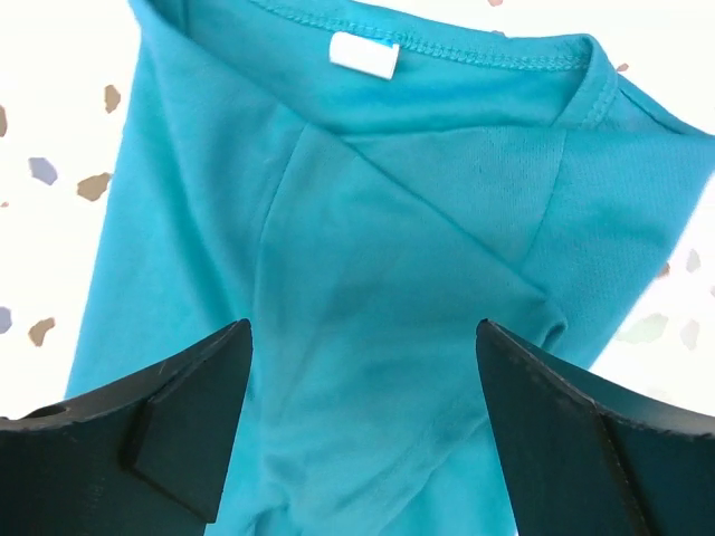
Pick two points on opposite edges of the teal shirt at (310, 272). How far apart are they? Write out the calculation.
Real size ≈ 23.4 cm
Endpoints: (101, 241), (623, 319)
Apparent size = √((623 − 101)² + (319 − 241)²) = 528 px
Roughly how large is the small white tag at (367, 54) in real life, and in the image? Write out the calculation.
Real size ≈ 2.8 cm
Endpoints: (329, 45), (396, 62)
Apparent size = √((396 − 329)² + (62 − 45)²) = 69 px
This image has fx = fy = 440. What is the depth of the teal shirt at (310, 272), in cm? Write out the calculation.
Depth = focal length × real size ÷ apparent size = 440 × 23.4 ÷ 528 = 19.5 cm
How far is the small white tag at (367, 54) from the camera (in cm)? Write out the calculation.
Depth = focal length × real size ÷ apparent size = 440 × 2.8 ÷ 69 = 17.9 cm
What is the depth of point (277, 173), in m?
0.187
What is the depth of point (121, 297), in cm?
20.2
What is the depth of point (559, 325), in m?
0.186
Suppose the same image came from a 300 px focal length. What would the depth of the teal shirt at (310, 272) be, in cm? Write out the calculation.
Depth = focal length × real size ÷ apparent size = 300 × 23.4 ÷ 528 = 13.3 cm
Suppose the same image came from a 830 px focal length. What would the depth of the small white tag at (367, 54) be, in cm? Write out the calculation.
Depth = focal length × real size ÷ apparent size = 830 × 2.8 ÷ 69 = 33.7 cm
